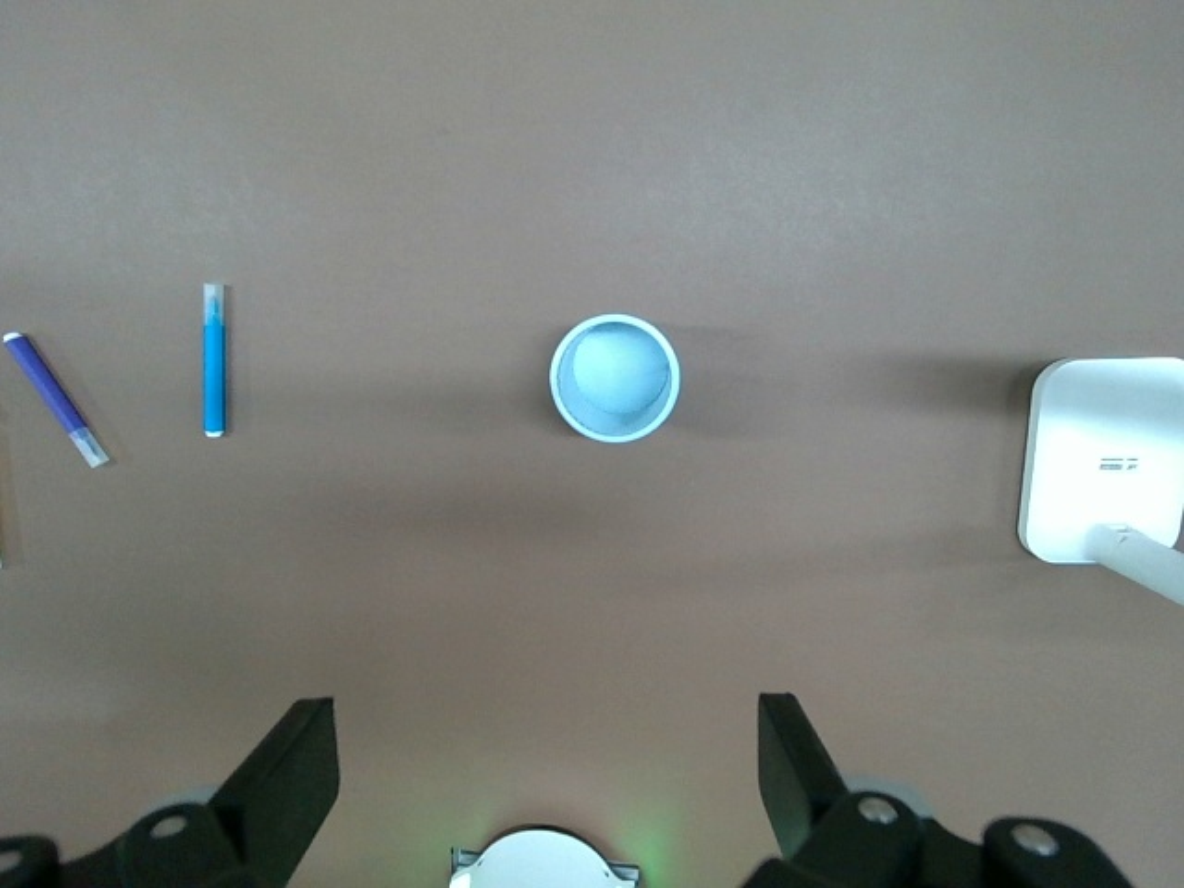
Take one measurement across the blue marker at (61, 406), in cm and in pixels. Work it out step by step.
True size ≈ 13.0 cm
Endpoints: (12, 334), (100, 464)
Size in the image = √((100 − 12)² + (464 − 334)²) = 157 px
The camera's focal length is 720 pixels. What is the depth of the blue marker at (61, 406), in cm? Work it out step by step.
Depth = focal length × true size ÷ size in the image = 720 × 13.0 ÷ 157 = 59.6 cm
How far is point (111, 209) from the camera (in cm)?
59.3
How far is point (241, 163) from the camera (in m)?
0.577
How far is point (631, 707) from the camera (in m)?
0.661
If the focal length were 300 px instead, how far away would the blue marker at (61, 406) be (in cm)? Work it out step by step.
Depth = focal length × true size ÷ size in the image = 300 × 13.0 ÷ 157 = 24.8 cm
